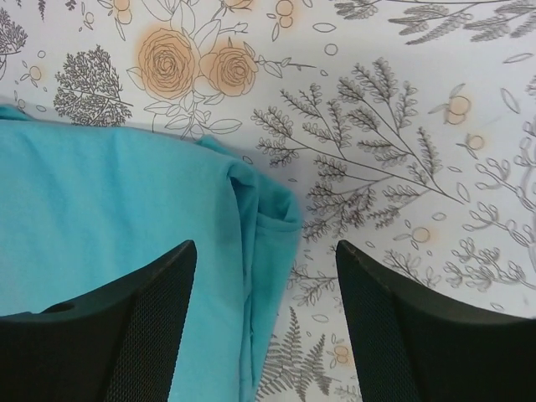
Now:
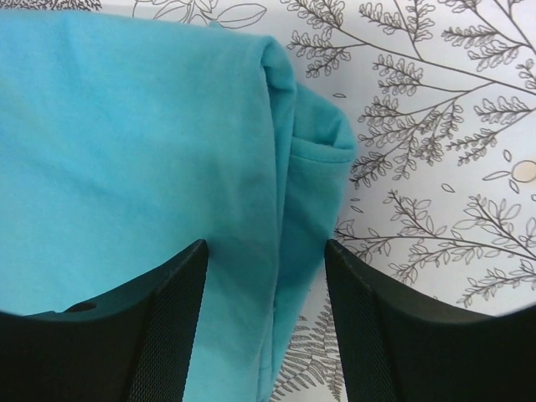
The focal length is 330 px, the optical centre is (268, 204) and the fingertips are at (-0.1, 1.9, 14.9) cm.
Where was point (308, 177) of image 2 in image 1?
[269, 240]
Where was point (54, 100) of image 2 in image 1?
[100, 186]
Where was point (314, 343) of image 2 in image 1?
[283, 356]
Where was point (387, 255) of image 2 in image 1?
[332, 290]
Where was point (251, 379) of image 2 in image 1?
[233, 385]
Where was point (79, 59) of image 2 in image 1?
[120, 159]
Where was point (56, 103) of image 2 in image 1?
[101, 188]
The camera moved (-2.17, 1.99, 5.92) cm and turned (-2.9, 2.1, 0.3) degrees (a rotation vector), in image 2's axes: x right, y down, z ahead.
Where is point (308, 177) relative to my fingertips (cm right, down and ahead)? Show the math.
Match in image 1: (269, 240)
Lens distortion: small
Corrected for the turn = (269, 240) rotated by (2.9, -2.1, -0.3) degrees = (257, 223)
Parallax in x = 257 - 308 = -51 px
Pixels from centre = 257 - 268 = -11 px
Depth = (focal length * move right - pixels from centre * move ahead) / parallax = (330 * (-2.17) - (-11) * 5.92) / (-51) = (-716.1 - (-65.12)) / (-51) = -650.98 / (-51) = 12.8 cm
Right of the camera = (x - centre x) * depth / focal length = (308 - 268) * 12.8 / 330 = 1.6 cm
Down from the camera = (y - centre y) * depth / focal length = (177 - 204) * 12.8 / 330 = -1.0 cm
Offset = (right, down, depth) - fingertips = (1.6, -1.0, 12.8) - (-0.1, 1.9, 14.9) = (1.7, -2.9, -2.1) cm
Between the fingers? no
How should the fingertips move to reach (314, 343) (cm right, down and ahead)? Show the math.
Match in image 1: (283, 356)
Lens distortion: small
Corrected for the turn = (283, 356) rotated by (2.9, -2.1, -0.3) degrees = (271, 336)
Parallax in x = 271 - 314 = -43 px
Pixels from centre = 271 - 268 = 3 px
Depth = (focal length * move right - pixels from centre * move ahead) / parallax = (330 * (-2.17) - 3 * 5.92) / (-43) = (-716.1 - 17.76) / (-43) = -733.86 / (-43) = 17.1 cm
Right of the camera = (x - centre x) * depth / focal length = (314 - 268) * 17.1 / 330 = 2.4 cm
Down from the camera = (y - centre y) * depth / focal length = (343 - 204) * 17.1 / 330 = 7.2 cm
Offset = (right, down, depth) - fingertips = (2.4, 7.2, 17.1) - (-0.1, 1.9, 14.9) = (2.5, 5.3, 2.2) cm
Between the fingers? no
